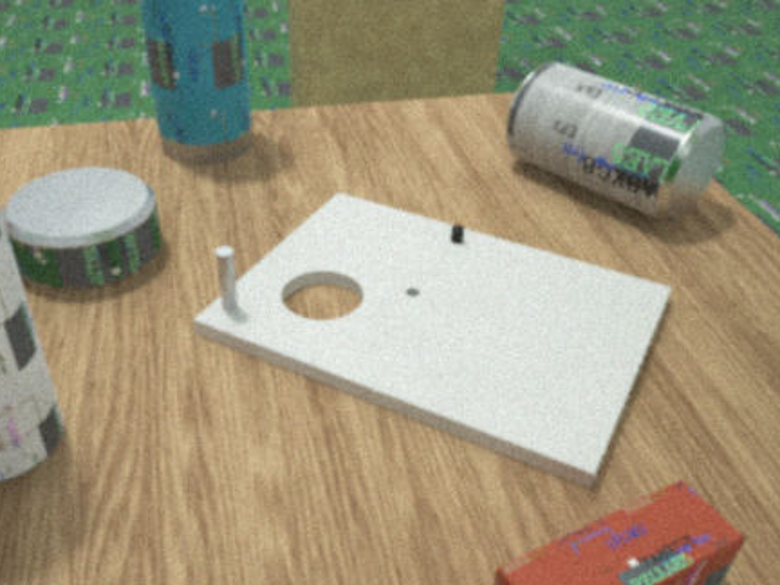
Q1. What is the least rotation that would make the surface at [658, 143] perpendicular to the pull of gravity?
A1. 50°

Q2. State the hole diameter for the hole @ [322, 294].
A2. 4.4 centimetres

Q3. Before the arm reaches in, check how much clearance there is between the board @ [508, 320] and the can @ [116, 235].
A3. 5.7 centimetres

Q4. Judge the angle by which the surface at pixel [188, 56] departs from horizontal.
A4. 90°

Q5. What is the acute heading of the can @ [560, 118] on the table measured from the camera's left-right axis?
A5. 46°

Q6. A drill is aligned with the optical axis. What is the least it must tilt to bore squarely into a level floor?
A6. 54°

